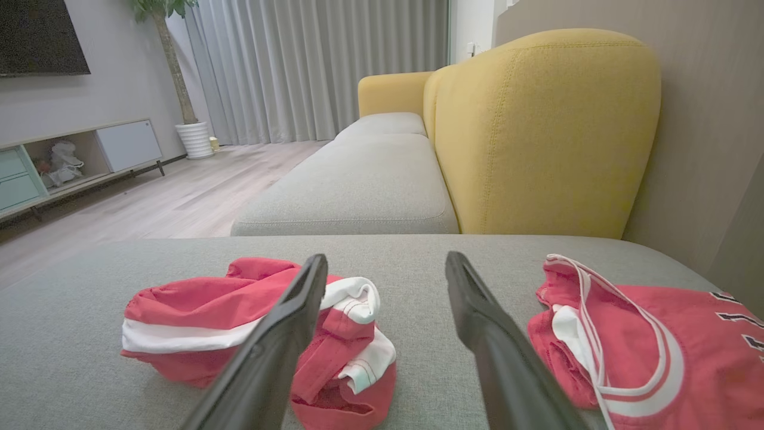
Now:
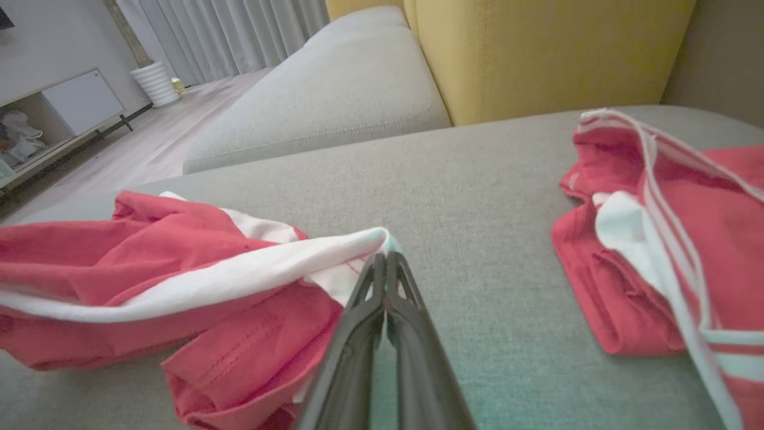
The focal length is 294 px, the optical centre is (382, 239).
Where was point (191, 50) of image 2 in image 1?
[233, 117]
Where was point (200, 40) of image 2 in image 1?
[243, 110]
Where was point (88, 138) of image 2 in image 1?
[122, 175]
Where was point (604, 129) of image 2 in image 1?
[561, 265]
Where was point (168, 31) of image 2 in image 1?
[217, 99]
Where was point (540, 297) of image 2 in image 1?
hidden
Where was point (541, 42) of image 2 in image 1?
[530, 184]
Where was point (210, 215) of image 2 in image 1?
hidden
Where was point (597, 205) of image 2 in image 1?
[554, 312]
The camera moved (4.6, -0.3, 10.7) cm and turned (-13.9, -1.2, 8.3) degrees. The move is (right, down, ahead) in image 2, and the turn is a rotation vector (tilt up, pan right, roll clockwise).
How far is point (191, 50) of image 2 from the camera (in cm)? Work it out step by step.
Same point in image 1: (233, 117)
Lens distortion: small
Corrected for the turn = (233, 117) rotated by (13.9, 1.2, -8.3) degrees = (198, 52)
Shift in x = 198 − 191 = 7 px, too small to triangulate
Depth ≈ 324.1 cm
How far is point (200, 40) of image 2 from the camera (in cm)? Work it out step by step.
Same point in image 1: (243, 110)
Lens distortion: small
Corrected for the turn = (243, 110) rotated by (13.9, 1.2, -8.3) degrees = (206, 41)
Shift in x = 206 − 200 = 6 px, too small to triangulate
Depth ≈ 318.1 cm
